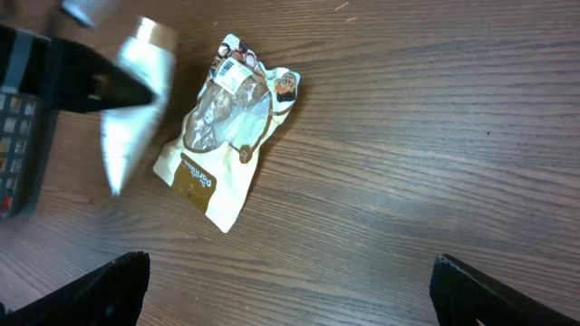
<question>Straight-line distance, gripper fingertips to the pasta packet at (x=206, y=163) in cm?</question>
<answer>32.4 cm</answer>
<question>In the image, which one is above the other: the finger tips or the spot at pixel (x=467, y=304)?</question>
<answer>the finger tips</answer>
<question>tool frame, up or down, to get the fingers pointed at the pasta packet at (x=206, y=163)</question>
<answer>down</answer>
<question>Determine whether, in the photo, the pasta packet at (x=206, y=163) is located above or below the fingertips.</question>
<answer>above</answer>
